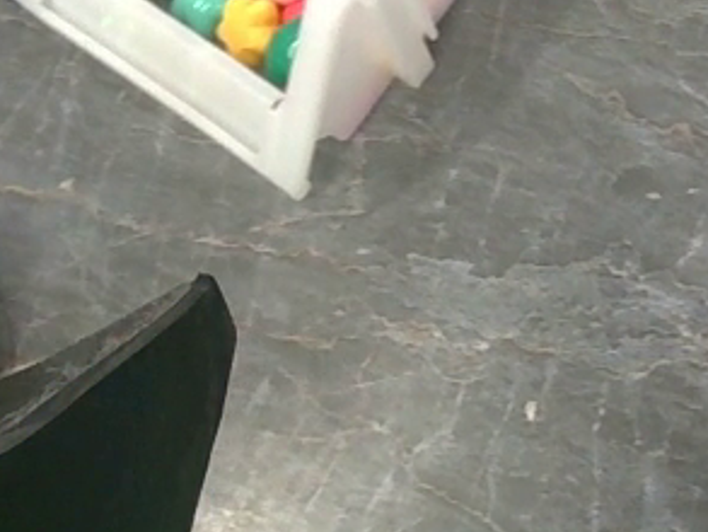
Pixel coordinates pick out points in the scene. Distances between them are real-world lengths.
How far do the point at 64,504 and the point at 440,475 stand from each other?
212 millimetres

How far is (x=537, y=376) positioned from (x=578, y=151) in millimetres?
71

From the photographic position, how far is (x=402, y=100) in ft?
1.107

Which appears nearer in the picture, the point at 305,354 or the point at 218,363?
the point at 218,363

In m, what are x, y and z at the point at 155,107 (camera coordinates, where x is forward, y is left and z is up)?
(0.359, 0.064, 0.053)

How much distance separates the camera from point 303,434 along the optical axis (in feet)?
1.049

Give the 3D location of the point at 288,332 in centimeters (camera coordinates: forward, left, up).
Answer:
(32.9, 1.8, -2.0)

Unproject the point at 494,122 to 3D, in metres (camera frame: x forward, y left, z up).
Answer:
(0.328, -0.045, 0.046)

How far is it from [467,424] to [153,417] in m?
0.193

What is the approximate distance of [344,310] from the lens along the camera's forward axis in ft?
1.069

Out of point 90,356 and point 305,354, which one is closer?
point 90,356

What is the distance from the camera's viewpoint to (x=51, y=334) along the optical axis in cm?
34.8

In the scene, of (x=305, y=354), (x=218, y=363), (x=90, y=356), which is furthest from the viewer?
(x=305, y=354)

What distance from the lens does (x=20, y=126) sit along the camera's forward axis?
0.370 m

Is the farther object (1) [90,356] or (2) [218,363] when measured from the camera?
(2) [218,363]

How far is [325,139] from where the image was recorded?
341mm

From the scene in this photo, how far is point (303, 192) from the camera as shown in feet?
1.017

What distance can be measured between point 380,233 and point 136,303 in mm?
79

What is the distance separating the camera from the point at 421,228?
32.6cm

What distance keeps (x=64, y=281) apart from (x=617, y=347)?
17.6cm

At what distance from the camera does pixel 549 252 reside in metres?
0.313

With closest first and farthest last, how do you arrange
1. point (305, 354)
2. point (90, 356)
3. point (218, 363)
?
point (90, 356), point (218, 363), point (305, 354)
